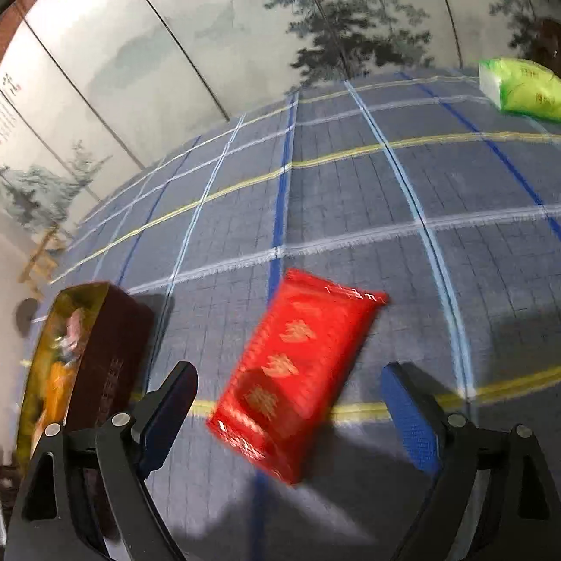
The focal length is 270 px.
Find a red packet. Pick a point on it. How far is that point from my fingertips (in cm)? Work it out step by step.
Where the fingertips would meet: pixel (288, 366), depth ≈ 12.9 cm
Red packet: pixel (298, 367), depth ≈ 12.4 cm
Ahead = object depth - fingertip depth = 12.4 - 12.9 = -0.5 cm
Right of the fingertips ≈ 0.5 cm
Down from the fingertips ≈ -0.1 cm
Straight-line distance = √(ahead² + right² + down²) = √((-0.5)² + 0.5² + (-0.1)²) = 0.7 cm
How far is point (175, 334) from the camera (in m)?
0.19
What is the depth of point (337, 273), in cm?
15.9
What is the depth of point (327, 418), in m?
0.12
